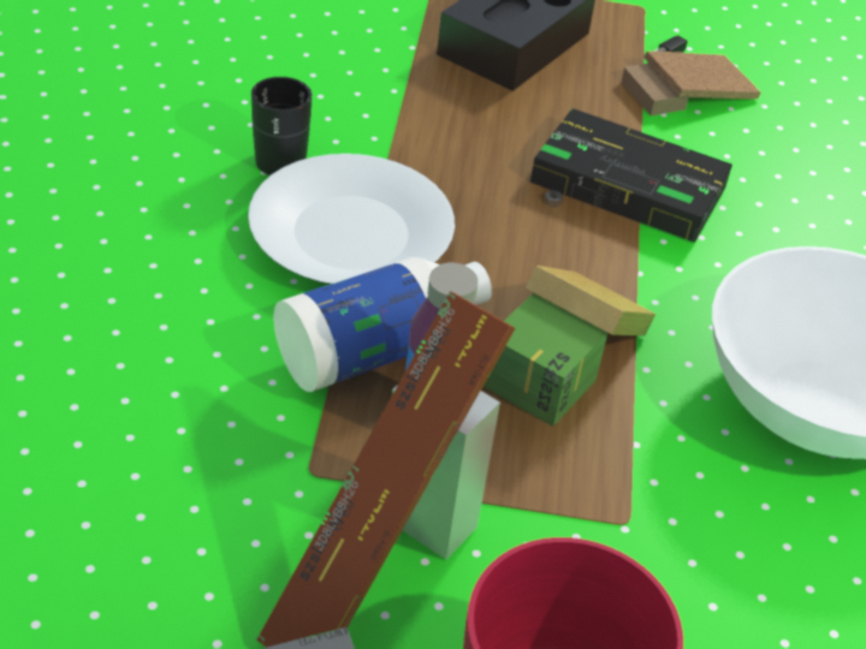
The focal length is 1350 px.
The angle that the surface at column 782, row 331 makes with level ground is 39°.
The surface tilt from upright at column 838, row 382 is 90°.
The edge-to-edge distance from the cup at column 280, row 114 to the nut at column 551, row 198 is 0.195 m.
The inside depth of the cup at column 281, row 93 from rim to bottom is 0.060 m.
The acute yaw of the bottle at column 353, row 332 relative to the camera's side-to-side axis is 31°.
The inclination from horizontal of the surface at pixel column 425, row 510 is 90°.
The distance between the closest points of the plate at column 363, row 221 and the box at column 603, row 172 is 0.087 m.
